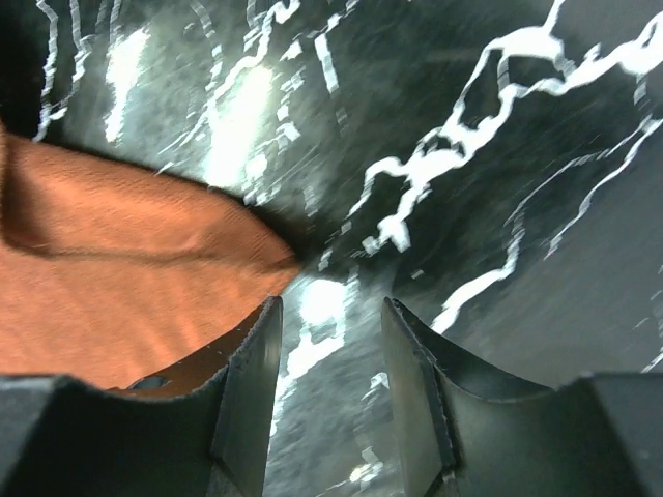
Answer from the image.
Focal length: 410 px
**Question:** How much farther from the viewer is the spot at (557, 69) than the spot at (200, 437), in cm? No need to be exact. Digits only.
**Answer:** 6

**Question:** I want to know how far the spot at (494, 22) is from the spot at (200, 437). (in cm) No need to be exact. Digits only.
**Answer:** 13

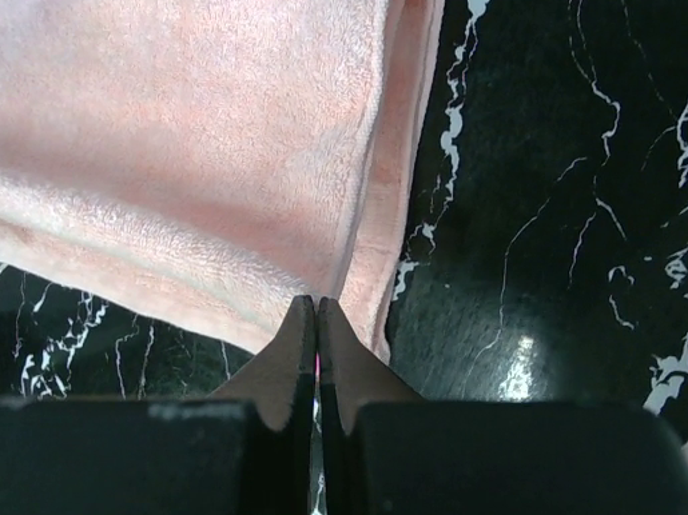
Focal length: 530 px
**Question:** How much farther from the viewer is the spot at (496, 146) than the spot at (201, 474), in cm? No need to be exact. Digits only.
**Answer:** 17

**Question:** I want to know how far the spot at (514, 83) is from the spot at (504, 111). (in cm) No need to be exact. Digits only.
**Answer:** 1

